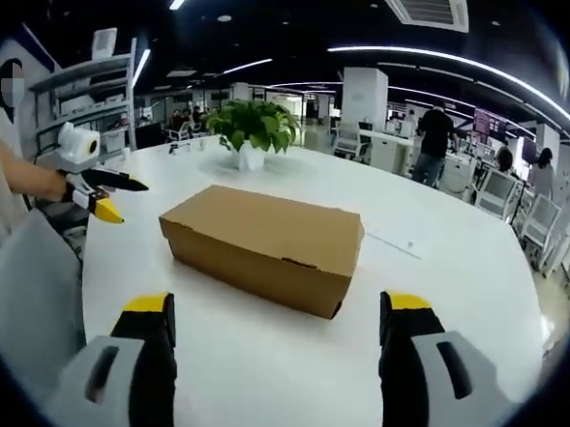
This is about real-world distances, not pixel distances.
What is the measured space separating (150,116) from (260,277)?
6.937 meters

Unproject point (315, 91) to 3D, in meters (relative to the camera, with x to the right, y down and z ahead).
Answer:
(0.950, -3.693, 5.343)

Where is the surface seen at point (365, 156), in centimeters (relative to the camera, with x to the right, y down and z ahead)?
(135.8, -93.9, 315.4)

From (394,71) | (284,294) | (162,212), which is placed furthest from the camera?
(394,71)

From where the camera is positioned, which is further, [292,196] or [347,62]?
[347,62]

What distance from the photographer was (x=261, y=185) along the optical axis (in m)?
0.660

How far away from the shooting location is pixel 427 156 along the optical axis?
211.0 cm

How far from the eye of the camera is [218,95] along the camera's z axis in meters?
5.703

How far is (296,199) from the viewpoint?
0.584m

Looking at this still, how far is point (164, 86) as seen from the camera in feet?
15.485

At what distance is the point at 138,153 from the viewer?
4.059 feet

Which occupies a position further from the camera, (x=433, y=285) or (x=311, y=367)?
(x=433, y=285)

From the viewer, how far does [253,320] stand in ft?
0.794

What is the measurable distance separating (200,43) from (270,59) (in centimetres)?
194.6

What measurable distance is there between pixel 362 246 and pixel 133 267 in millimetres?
452

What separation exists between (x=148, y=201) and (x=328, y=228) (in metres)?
0.541

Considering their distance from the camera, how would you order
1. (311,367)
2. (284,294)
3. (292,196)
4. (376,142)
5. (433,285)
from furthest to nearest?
(376,142), (292,196), (433,285), (284,294), (311,367)

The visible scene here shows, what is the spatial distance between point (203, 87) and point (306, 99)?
3389 millimetres

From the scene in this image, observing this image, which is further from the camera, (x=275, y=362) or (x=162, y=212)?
(x=162, y=212)

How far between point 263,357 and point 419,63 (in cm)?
550.4

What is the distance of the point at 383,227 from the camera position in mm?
466

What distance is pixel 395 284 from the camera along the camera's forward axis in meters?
0.301

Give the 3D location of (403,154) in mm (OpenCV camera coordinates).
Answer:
(1899, -929, 2773)
